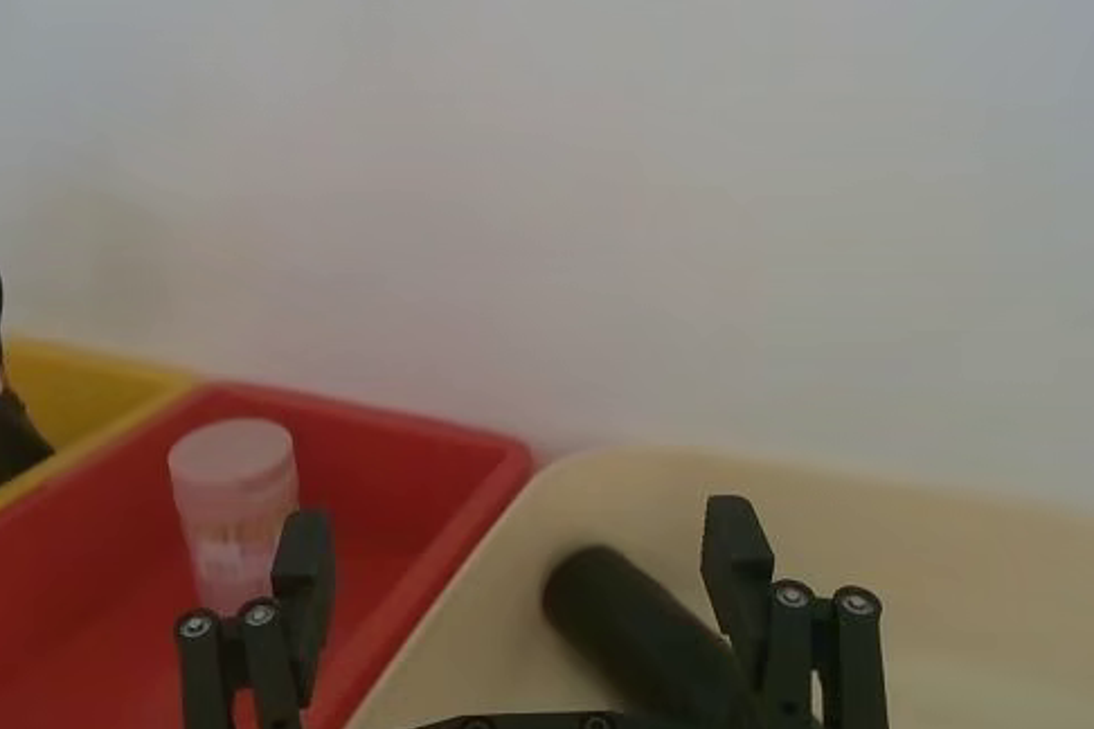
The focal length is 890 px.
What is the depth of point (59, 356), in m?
0.476
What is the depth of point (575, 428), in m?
0.385
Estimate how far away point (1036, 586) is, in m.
0.315
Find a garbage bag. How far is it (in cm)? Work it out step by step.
Position in the image: (626, 613)
Endpoints: (613, 688), (685, 607)
Span in the image = sqrt((685 - 613)**2 + (688 - 607)**2) = 108 px
Actual span ~ 3.9 cm
Depth = focal length * actual span / span in the image = 890 * 3.9 / 108 = 32.1 cm
